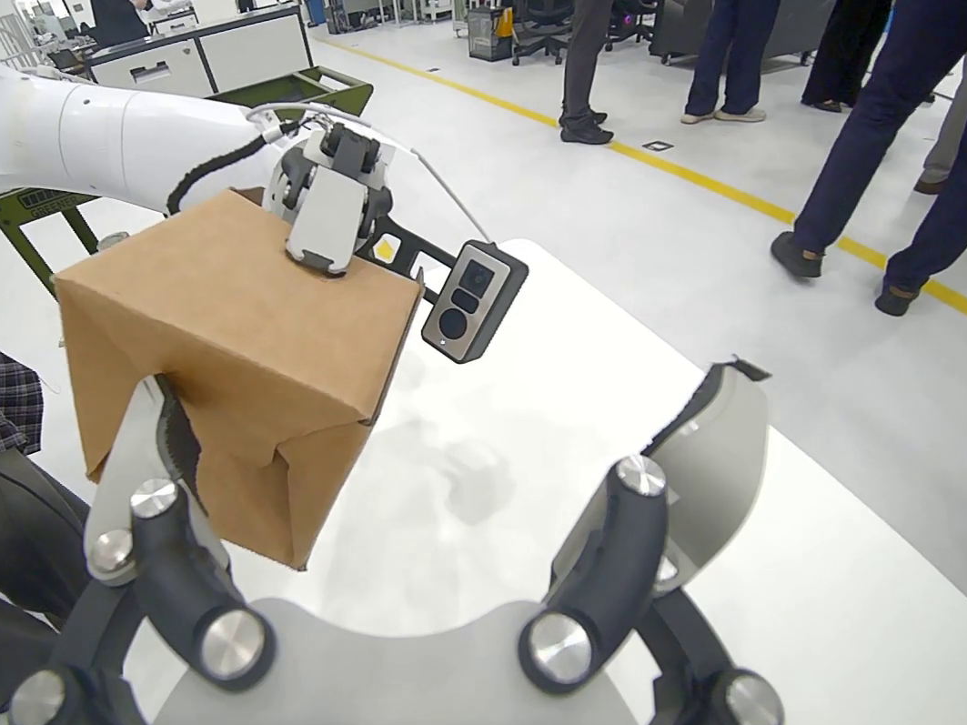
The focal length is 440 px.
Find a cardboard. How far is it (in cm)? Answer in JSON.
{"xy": [275, 355], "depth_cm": 11.1}
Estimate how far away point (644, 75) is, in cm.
281.4
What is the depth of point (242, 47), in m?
1.313
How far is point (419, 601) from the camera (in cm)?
34.1
